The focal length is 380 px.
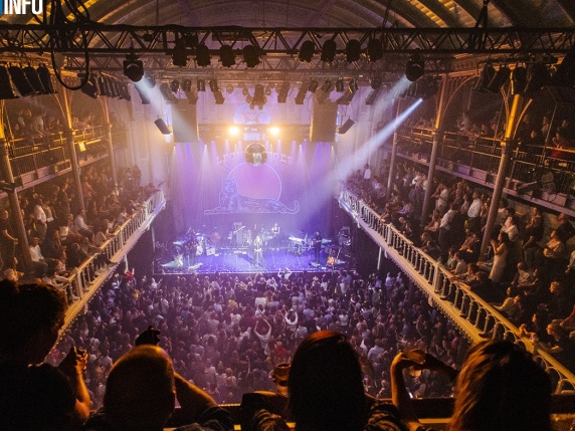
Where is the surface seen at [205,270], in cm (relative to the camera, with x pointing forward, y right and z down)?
(1921, -421, 283)

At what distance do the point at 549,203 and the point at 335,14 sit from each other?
1104cm

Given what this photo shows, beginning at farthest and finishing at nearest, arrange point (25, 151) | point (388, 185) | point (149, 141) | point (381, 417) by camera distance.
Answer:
point (149, 141), point (388, 185), point (25, 151), point (381, 417)

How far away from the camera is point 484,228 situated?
12.6 metres

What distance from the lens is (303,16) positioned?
16931 mm

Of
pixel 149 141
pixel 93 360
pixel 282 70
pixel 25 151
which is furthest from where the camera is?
pixel 149 141

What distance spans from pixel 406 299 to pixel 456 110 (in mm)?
9315

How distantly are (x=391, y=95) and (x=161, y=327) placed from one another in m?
18.2

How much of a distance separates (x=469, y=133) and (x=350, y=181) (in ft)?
31.6

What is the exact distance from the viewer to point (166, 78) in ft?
56.7

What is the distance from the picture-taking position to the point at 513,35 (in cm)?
1087

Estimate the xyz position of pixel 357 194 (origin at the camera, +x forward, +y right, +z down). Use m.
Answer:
(21.07, 3.68, -1.11)

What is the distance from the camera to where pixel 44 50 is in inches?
291

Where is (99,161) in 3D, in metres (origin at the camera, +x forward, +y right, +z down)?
(19.48, -9.91, -2.84)

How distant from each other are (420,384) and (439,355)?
161cm

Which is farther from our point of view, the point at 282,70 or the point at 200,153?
the point at 200,153

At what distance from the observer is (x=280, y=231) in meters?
27.3

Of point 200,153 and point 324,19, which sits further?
point 200,153

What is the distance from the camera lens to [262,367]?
9.05m

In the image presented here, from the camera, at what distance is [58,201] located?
44.9 feet

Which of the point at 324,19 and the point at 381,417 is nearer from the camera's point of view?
the point at 381,417

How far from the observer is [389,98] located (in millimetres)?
23303

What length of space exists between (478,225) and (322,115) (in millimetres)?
11263
